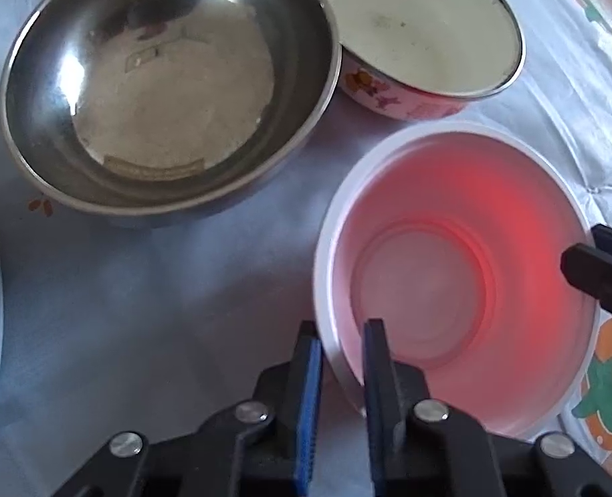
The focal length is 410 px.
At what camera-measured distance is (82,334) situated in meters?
0.16

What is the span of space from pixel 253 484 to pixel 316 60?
0.13m

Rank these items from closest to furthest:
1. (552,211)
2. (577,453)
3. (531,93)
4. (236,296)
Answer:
(577,453), (552,211), (236,296), (531,93)

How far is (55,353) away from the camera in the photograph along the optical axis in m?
0.15

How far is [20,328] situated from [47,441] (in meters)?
0.05

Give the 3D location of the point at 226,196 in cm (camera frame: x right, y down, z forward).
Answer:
(-2.3, -1.5, 11.6)

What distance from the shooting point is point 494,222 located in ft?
0.53

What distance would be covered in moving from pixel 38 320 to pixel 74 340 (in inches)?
0.83

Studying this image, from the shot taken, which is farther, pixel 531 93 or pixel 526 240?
pixel 531 93

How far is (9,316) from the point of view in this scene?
0.15 meters

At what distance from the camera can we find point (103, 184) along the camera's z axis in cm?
14.1

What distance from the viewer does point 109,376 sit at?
15.5cm

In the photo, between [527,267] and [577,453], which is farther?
[527,267]

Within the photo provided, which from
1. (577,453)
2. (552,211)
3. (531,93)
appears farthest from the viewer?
(531,93)

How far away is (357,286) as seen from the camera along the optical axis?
0.560ft

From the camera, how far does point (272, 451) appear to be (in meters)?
0.07

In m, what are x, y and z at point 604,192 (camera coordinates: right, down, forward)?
(0.193, -0.034, 0.212)

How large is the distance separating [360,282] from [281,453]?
0.10 m

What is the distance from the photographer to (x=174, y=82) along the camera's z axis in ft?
0.52

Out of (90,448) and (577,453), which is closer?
(577,453)

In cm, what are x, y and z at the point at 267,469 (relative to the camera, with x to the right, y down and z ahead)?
(-0.8, 4.2, 6.9)

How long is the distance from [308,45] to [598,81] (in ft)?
0.80

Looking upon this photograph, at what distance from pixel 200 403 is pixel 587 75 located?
0.33m
